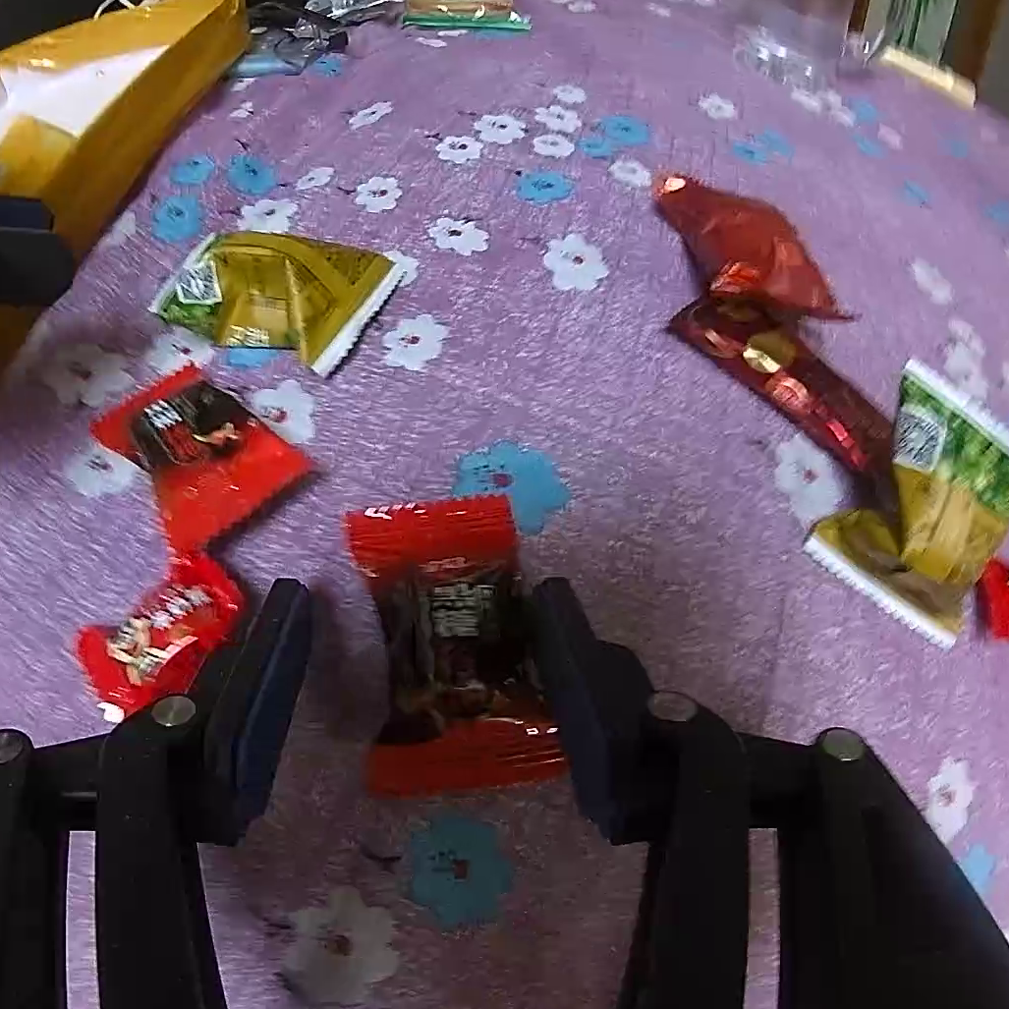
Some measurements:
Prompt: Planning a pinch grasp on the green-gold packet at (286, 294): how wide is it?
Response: 0.035 meters

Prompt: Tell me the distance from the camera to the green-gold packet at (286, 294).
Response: 0.167 meters

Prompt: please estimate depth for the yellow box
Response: 0.306 meters

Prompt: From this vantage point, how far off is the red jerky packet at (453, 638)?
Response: 0.112 meters

